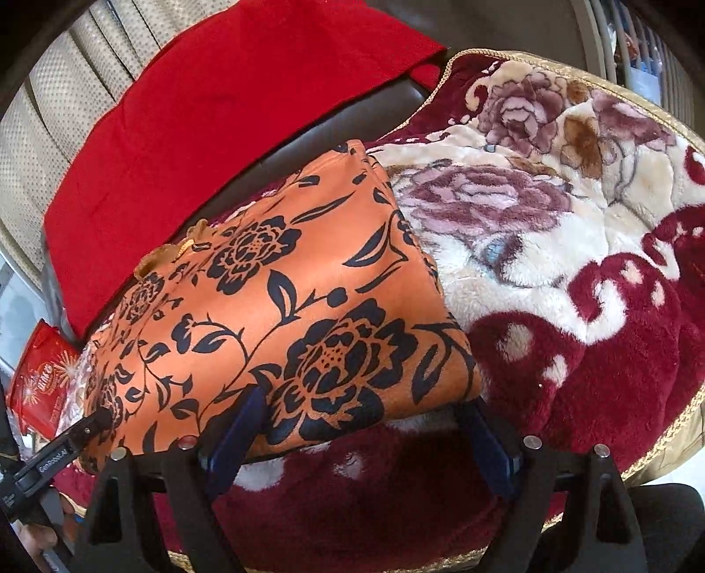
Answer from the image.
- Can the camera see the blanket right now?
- Yep
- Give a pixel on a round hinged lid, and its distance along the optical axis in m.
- Not found
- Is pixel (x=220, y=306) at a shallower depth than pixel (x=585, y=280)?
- Nope
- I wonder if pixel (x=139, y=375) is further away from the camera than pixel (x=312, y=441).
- Yep
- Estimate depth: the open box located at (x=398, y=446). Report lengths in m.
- Not visible
